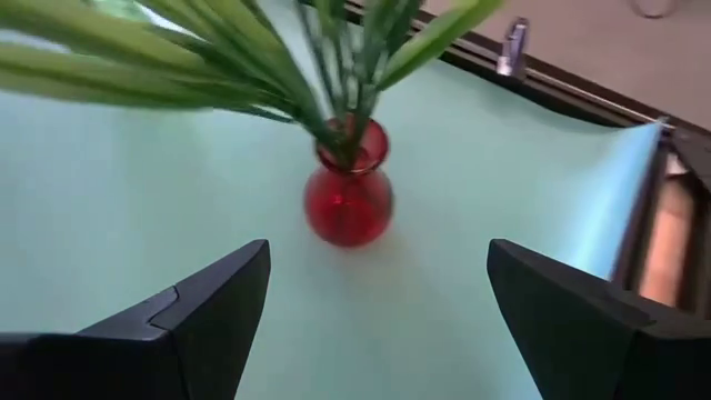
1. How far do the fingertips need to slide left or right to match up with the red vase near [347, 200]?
From here, 1.5 cm to the left.
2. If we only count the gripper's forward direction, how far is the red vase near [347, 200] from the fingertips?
Approx. 12.9 cm.
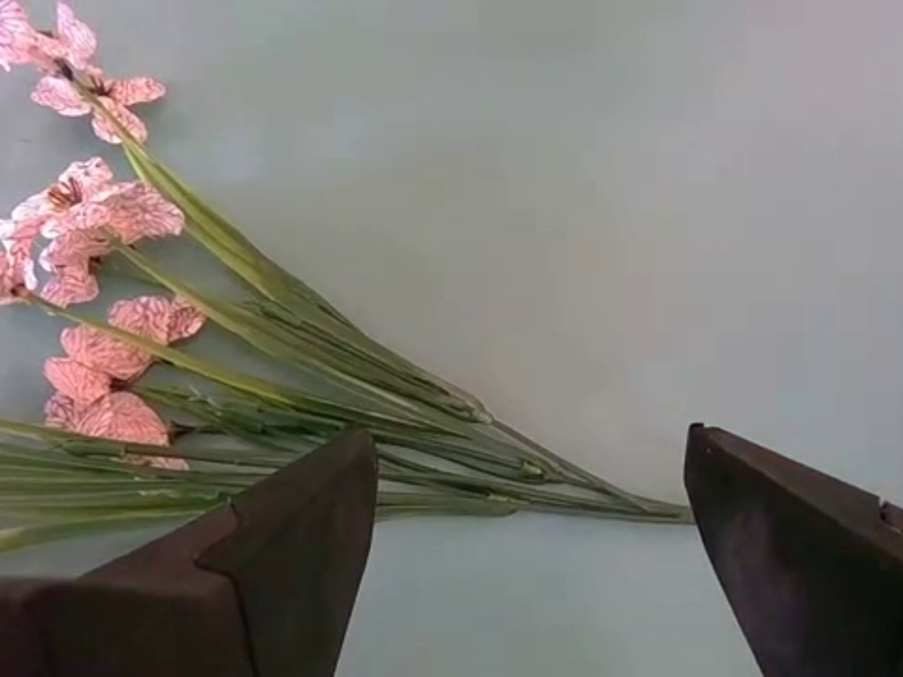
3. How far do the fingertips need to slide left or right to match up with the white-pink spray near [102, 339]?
From here, 11.7 cm to the left.
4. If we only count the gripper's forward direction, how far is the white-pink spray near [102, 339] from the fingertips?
Approx. 6.4 cm.
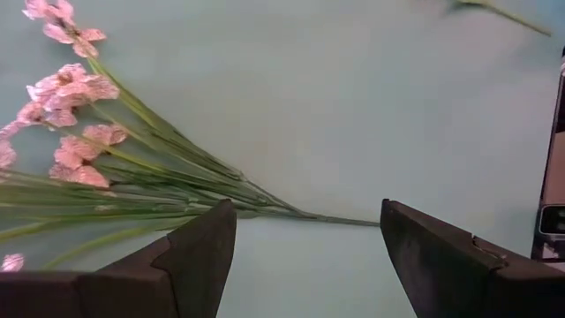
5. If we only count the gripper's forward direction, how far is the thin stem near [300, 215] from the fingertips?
Approx. 11.7 cm.
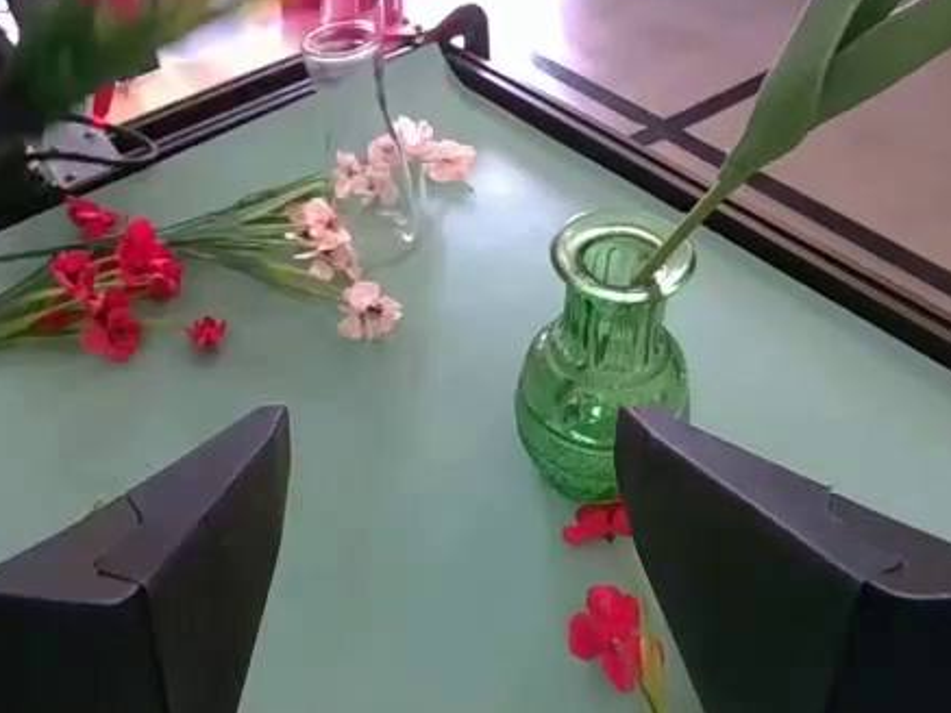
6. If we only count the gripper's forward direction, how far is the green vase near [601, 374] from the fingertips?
Approx. 15.2 cm.
